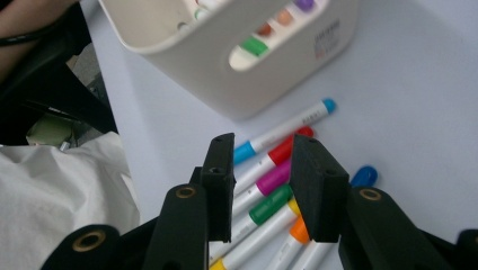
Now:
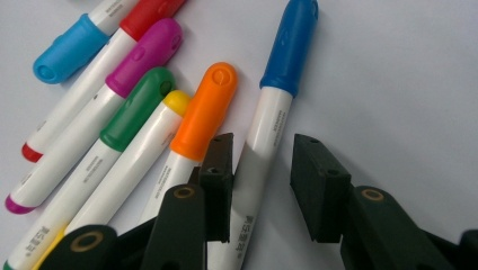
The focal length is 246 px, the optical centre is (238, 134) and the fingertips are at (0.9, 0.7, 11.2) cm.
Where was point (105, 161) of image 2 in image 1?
[249, 229]
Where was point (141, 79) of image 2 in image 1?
[277, 188]
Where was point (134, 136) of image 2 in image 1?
[268, 219]
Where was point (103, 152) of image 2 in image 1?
[249, 223]
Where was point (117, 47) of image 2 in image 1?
[265, 166]
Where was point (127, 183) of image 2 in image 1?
[260, 245]
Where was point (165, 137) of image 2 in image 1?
[285, 225]
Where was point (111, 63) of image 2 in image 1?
[259, 174]
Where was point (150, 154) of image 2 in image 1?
[275, 232]
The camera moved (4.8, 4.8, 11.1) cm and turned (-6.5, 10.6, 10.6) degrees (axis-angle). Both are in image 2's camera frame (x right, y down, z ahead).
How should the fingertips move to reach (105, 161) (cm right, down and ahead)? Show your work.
In image 1: (249, 229)
Lens distortion: small
Without the rotation = (249, 229) rotated by (6.5, -10.6, -10.6) degrees = (218, 199)
Disparity in x = 218 - 105 = 113 px
Pixels from centre = 218 - 238 = -20 px
Depth = (focal length * move right - pixels from centre * move ahead) / disparity = (246 * 4.8 - (-20) * 11.1) / 113 = (1180.8 - (-222)) / 113 = 1402.8 / 113 = 12.4 cm
Right of the camera = (x - centre x) * depth / focal length = (105 - 238) * 12.4 / 246 = -6.7 cm
Down from the camera = (y - centre y) * depth / focal length = (161 - 134) * 12.4 / 246 = 1.4 cm
From the fingertips = (right, down, depth) - fingertips = (-6.7, 1.4, 12.4) - (0.9, 0.7, 11.2) = (-7.6, 0.7, 1.2) cm
Is that point where the fingertips would close? no
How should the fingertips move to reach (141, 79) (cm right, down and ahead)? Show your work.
In image 1: (277, 188)
Lens distortion: small
Without the rotation = (277, 188) rotated by (6.5, -10.6, -10.6) degrees = (238, 155)
Disparity in x = 238 - 141 = 97 px
Pixels from centre = 238 - 238 = 0 px
Depth = (focal length * move right - pixels from centre * move ahead) / disparity = (246 * 4.8 - 0 * 11.1) / 97 = (1180.8 - 0) / 97 = 1180.8 / 97 = 12.2 cm
Right of the camera = (x - centre x) * depth / focal length = (141 - 238) * 12.2 / 246 = -4.8 cm
Down from the camera = (y - centre y) * depth / focal length = (79 - 134) * 12.2 / 246 = -2.7 cm
From the fingertips = (right, down, depth) - fingertips = (-4.8, -2.7, 12.2) - (0.9, 0.7, 11.2) = (-5.7, -3.4, 1.0) cm
Is that point where the fingertips would close? no
